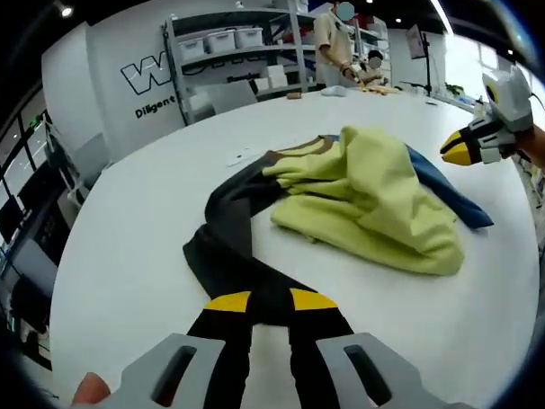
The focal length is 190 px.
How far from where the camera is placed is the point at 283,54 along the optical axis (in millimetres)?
2275

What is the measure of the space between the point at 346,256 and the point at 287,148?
0.25 metres

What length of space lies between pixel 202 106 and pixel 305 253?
1.85 m

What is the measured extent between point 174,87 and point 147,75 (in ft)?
1.36

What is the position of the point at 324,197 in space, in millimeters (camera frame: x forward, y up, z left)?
(215, 8, -60)

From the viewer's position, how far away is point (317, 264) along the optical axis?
16.1 cm

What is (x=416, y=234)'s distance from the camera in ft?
0.38

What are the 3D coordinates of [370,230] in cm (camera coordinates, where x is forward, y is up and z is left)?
(16.6, -2.5, -9.4)

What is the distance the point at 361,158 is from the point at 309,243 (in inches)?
3.70

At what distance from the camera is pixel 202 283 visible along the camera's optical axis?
0.15 metres

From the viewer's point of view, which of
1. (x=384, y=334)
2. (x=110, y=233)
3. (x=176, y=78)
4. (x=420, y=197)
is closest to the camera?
(x=384, y=334)

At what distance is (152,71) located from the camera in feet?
5.02

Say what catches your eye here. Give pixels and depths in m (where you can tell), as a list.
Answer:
- person (334, 40)
- table stand shelves (242, 45): 1.485 m
- garment (341, 193): 0.194 m

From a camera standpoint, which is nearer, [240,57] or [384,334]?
[384,334]

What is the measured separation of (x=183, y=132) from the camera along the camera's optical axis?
0.69 metres

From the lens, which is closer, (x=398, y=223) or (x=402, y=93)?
(x=398, y=223)

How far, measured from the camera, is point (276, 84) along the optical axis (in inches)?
79.04

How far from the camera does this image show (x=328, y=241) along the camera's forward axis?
6.63 inches
